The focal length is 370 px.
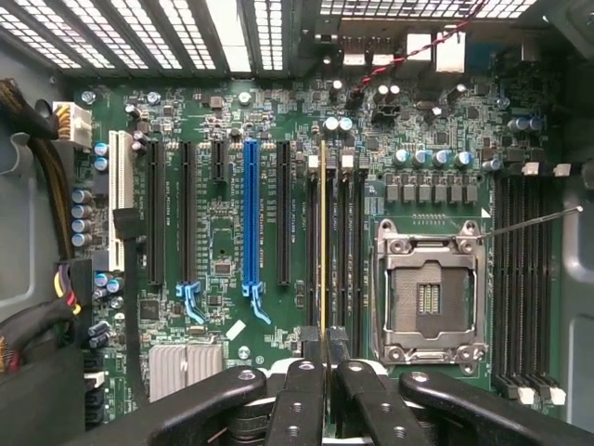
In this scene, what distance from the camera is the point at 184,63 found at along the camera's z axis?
0.215m

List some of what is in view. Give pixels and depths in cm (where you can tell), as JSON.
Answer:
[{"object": "empty silver processor socket", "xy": [429, 288], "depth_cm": 23.9}, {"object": "motherboard", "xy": [222, 242], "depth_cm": 23.8}, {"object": "ram", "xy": [321, 232]}]

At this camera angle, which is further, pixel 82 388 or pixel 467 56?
pixel 467 56

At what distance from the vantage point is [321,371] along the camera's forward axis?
0.353ft

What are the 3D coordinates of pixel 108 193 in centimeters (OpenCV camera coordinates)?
(-11.9, -2.1, 23.1)

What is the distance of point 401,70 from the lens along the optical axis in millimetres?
225

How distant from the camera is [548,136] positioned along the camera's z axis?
0.243 metres

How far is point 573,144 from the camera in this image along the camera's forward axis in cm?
23.7

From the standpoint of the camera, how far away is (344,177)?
23.0 cm

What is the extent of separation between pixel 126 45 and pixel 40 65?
63 millimetres

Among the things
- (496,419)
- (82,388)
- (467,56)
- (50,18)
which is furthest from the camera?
(467,56)

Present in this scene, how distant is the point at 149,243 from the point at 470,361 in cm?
22.0

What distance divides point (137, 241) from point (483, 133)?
234 mm

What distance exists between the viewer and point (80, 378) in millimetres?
210

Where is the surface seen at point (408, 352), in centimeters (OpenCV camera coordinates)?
(7.4, 8.2, 23.9)

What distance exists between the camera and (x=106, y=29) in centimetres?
17.6

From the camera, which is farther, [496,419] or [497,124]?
[497,124]

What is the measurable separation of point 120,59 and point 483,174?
0.236 meters
